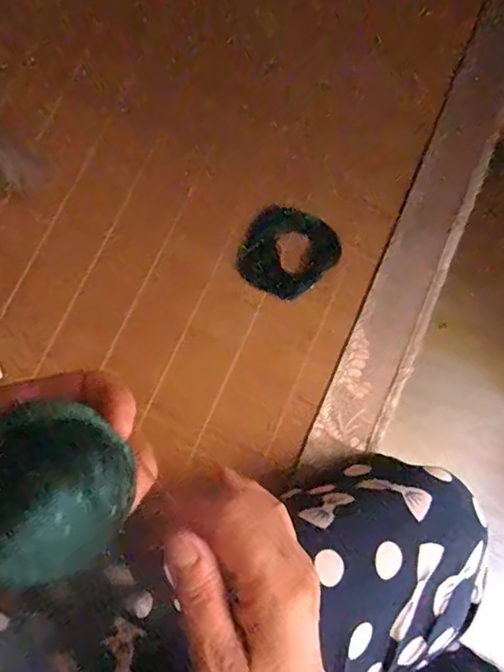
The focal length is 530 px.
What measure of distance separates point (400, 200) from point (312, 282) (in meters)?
0.136

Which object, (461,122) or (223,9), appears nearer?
(223,9)

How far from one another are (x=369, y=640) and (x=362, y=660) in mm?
18

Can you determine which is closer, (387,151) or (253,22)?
(253,22)

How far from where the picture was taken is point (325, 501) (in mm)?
427

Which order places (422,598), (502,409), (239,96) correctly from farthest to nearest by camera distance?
(502,409)
(239,96)
(422,598)

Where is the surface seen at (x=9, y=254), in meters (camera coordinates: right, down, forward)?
(-0.247, -0.083, 0.539)

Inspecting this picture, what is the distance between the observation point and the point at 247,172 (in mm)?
570

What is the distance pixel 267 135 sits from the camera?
0.556 m

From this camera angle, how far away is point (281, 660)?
0.735ft

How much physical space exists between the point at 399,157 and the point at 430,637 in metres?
0.455

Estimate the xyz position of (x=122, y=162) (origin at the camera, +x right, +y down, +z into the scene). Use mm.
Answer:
(-133, -178, 543)

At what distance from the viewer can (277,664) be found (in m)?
0.223

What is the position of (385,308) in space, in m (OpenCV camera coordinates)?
(0.135, -0.028, 0.535)

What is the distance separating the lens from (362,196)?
0.568m

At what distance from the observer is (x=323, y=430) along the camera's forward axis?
1.660ft

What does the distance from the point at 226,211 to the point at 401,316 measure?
0.223 meters

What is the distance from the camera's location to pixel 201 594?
233 millimetres

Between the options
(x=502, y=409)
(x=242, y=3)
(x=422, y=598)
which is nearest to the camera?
(x=422, y=598)

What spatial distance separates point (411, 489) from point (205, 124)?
40.2 cm

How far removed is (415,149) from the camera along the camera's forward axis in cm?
56.8

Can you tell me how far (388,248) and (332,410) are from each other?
0.590 feet

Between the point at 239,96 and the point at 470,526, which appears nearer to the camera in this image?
the point at 470,526
